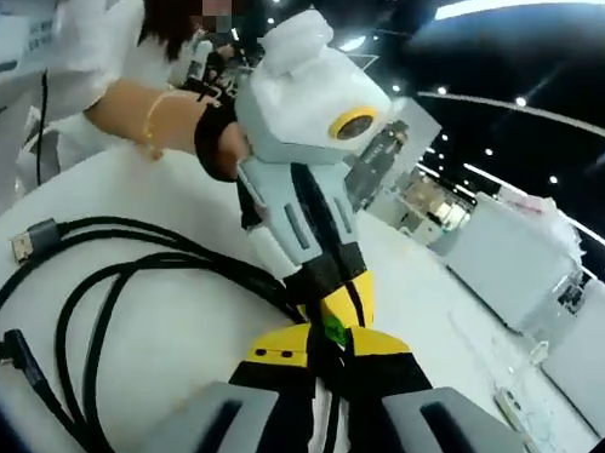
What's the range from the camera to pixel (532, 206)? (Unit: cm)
52.1 centimeters
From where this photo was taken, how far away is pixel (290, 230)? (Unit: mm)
137 millimeters
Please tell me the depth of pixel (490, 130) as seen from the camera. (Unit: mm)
3408 millimeters
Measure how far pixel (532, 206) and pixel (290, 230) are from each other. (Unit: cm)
77.4 centimeters
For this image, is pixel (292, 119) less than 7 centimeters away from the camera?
No
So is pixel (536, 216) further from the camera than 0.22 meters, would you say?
Yes
